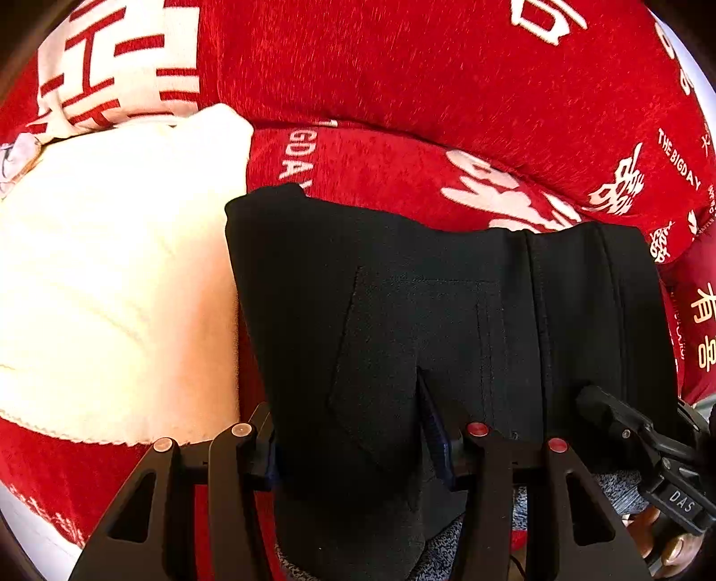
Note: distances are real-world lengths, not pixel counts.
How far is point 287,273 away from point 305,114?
0.270 m

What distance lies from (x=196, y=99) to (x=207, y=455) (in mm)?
364

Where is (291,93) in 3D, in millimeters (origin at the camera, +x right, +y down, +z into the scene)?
(-76, -238, 237)

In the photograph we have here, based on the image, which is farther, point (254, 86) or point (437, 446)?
point (254, 86)

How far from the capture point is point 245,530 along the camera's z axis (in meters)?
0.043

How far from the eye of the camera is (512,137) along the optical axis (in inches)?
10.84

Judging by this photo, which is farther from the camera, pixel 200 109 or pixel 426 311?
pixel 200 109

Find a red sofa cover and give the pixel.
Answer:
(402, 67)

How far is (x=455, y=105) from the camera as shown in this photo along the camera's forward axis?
246 millimetres

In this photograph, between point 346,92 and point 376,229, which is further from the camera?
point 346,92

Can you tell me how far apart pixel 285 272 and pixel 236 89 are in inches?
11.05

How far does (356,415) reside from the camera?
0.318 feet

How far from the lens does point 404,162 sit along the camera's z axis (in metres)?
0.286

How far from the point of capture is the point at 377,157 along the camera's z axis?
10.90 inches

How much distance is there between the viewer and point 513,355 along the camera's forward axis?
0.145 meters

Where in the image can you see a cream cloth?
(112,277)

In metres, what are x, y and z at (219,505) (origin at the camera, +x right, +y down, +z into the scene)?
(-0.034, 0.049, 0.048)

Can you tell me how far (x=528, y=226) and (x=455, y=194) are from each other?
0.111 meters

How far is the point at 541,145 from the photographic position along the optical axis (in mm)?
275
